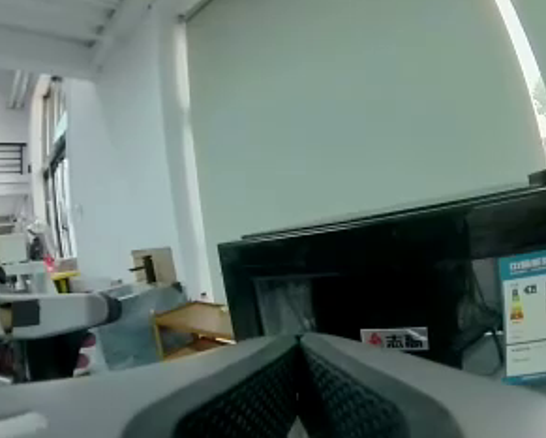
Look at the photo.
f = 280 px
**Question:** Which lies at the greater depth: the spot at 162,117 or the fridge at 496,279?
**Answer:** the spot at 162,117

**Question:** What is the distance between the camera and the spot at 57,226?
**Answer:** 451 centimeters

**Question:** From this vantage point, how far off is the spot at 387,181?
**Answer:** 101 centimeters

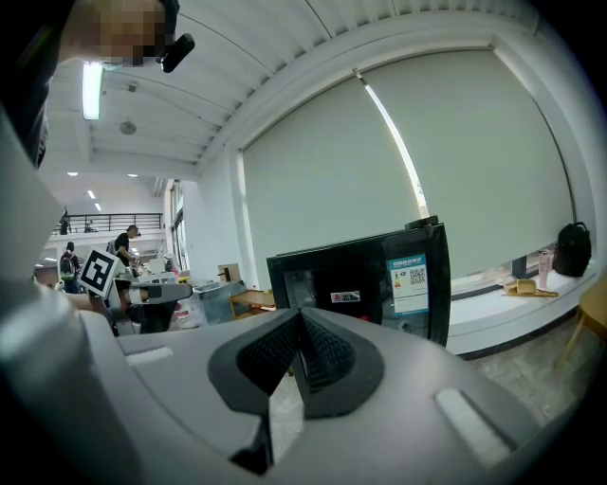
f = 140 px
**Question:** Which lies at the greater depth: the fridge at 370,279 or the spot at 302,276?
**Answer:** the spot at 302,276

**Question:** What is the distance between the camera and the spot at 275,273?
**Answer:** 33 centimeters

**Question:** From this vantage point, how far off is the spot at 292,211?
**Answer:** 133 centimeters

